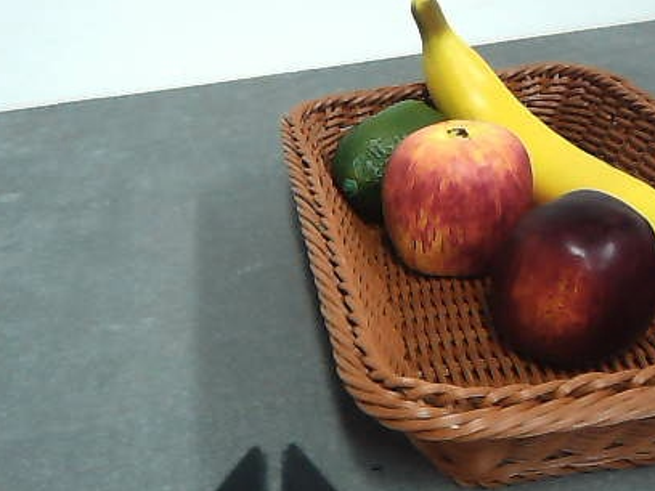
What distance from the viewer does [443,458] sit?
0.811 ft

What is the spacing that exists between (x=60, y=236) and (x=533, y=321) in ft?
1.001

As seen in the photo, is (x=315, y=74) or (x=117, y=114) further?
(x=315, y=74)

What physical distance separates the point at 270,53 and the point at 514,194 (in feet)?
1.429

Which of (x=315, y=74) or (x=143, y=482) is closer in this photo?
(x=143, y=482)

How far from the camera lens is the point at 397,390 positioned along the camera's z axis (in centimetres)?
21.7

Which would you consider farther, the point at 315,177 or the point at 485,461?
the point at 315,177

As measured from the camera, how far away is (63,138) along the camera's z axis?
621 mm

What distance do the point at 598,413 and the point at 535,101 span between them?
29.2 centimetres

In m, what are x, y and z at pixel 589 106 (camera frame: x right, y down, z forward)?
(0.151, -0.080, 0.442)

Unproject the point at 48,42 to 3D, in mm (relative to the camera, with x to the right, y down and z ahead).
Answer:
(-256, -187, 670)

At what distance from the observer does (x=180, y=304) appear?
379 millimetres

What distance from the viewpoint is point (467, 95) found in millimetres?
411

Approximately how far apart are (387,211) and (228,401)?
11.9 centimetres

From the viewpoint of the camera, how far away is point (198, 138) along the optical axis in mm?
592

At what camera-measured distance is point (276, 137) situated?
22.86 inches

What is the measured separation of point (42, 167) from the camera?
0.566 meters
